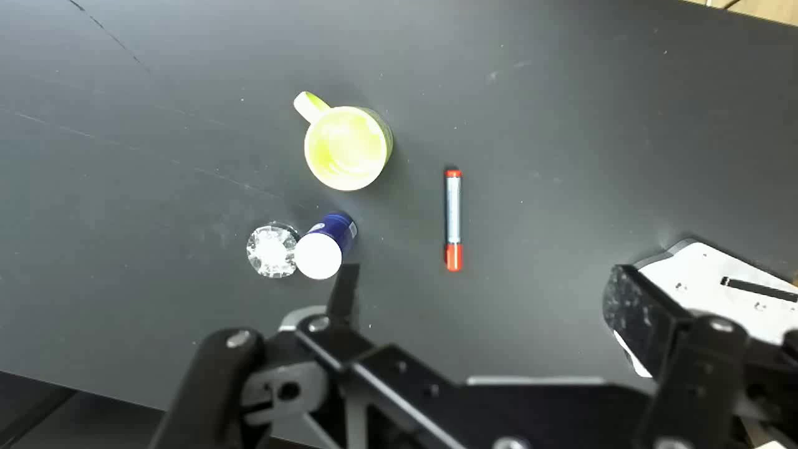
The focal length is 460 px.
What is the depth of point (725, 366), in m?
0.092
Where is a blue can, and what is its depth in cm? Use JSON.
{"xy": [325, 244], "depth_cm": 49.6}
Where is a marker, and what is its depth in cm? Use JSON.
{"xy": [452, 173], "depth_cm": 56.0}
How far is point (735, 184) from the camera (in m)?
0.556
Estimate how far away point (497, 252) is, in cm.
59.7
